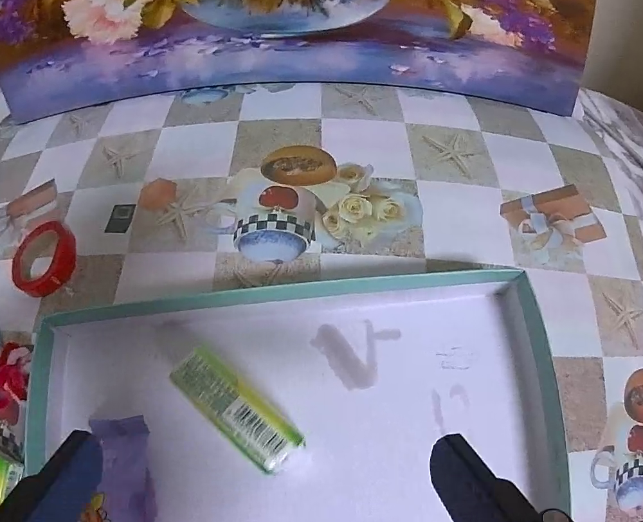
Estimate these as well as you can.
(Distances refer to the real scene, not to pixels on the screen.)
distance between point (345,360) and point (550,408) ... 0.121 metres
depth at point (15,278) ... 0.224 metres
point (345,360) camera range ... 0.212 metres
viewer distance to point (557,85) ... 0.304 metres
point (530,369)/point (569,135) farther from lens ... point (569,135)
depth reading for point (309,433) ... 0.192 metres
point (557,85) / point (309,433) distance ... 0.370 metres
